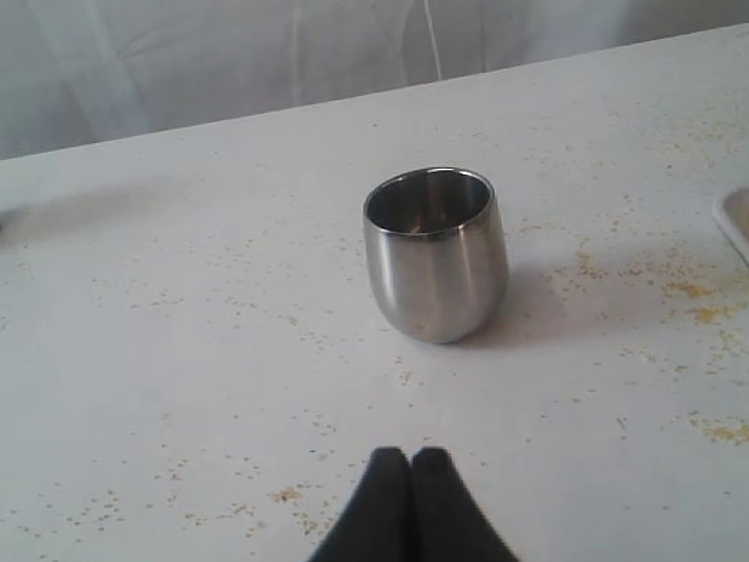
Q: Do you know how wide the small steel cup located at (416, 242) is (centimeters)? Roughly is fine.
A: Roughly 7 centimeters.
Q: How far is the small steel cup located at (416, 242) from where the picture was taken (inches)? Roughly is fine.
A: I'd say 13 inches.
